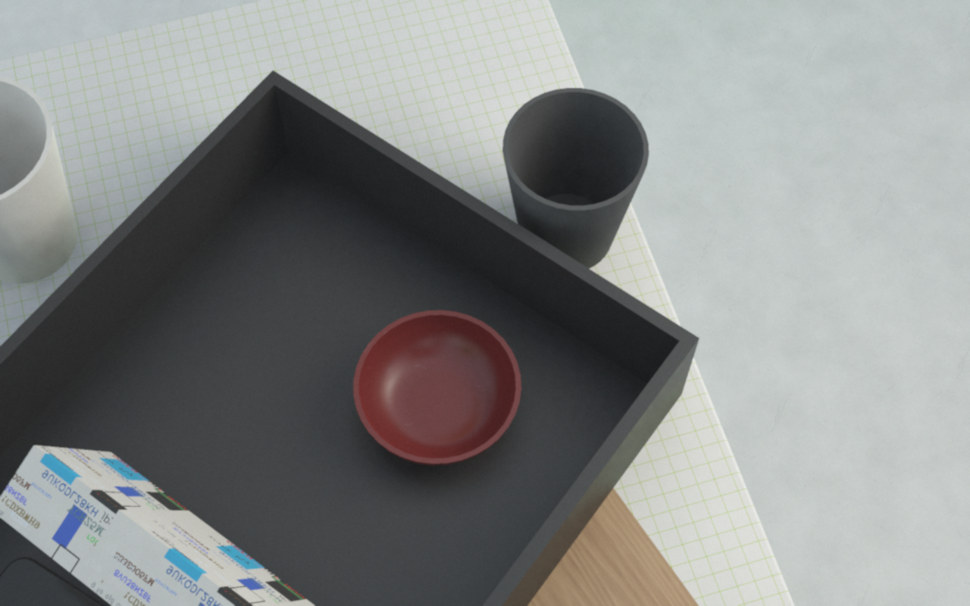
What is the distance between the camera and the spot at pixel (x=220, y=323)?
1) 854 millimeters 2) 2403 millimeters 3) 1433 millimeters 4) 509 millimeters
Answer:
1
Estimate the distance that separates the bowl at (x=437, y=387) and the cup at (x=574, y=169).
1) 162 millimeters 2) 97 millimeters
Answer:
1
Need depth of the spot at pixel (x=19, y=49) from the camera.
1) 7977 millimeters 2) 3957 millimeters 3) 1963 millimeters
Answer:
3
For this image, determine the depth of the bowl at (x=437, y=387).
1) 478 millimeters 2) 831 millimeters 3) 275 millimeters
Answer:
2
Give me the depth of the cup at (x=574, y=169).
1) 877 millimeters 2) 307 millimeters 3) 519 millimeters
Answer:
1
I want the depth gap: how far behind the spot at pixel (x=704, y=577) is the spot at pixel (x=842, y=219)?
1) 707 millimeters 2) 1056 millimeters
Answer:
2
